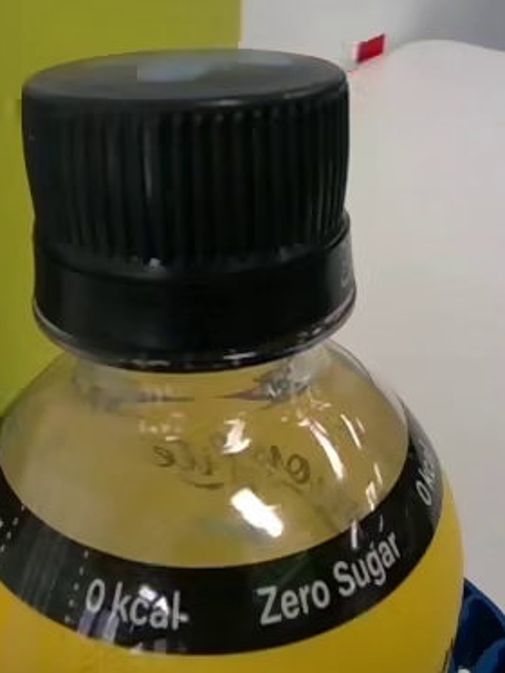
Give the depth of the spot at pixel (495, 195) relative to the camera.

18.4 inches

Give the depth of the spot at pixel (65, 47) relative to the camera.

8.3 inches

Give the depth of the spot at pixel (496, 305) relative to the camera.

15.3 inches

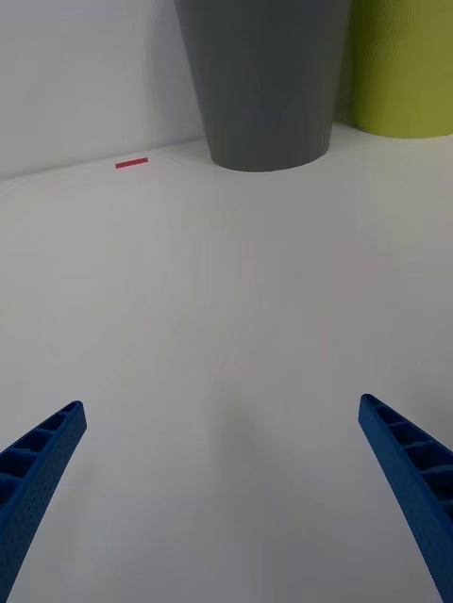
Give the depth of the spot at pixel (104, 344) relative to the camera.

9.7 inches

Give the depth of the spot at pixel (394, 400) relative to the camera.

7.4 inches

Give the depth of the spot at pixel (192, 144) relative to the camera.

21.6 inches

